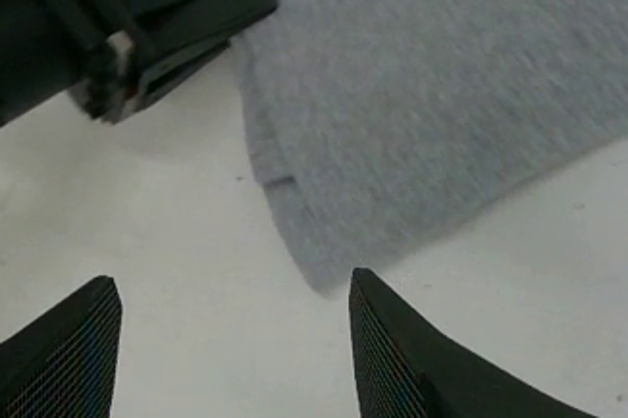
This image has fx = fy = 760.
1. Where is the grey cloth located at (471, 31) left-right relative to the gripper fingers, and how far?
9.7 cm right
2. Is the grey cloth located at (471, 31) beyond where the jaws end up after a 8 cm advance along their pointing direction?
yes
